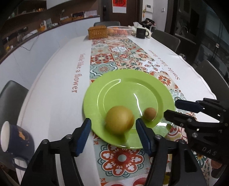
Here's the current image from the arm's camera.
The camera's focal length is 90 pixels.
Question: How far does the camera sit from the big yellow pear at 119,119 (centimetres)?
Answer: 13

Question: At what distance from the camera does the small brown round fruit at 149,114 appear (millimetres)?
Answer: 161

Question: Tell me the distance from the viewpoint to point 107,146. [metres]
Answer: 0.15

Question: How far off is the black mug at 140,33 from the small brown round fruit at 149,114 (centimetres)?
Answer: 72

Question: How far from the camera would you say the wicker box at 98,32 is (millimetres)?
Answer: 543

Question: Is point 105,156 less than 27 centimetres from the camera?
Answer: Yes.

